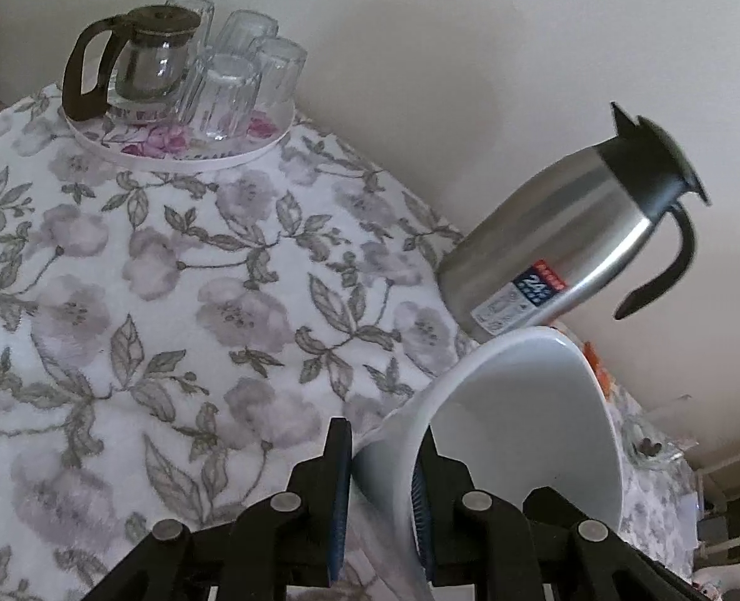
depth at the point at (274, 355): 264 millimeters
lens-to-point at (345, 580) distance: 200 millimeters
more distant: the point at (595, 484) or the point at (438, 463): the point at (595, 484)
the point at (192, 421) depth from viewpoint: 210 millimeters
the point at (667, 123) depth value: 305 millimeters
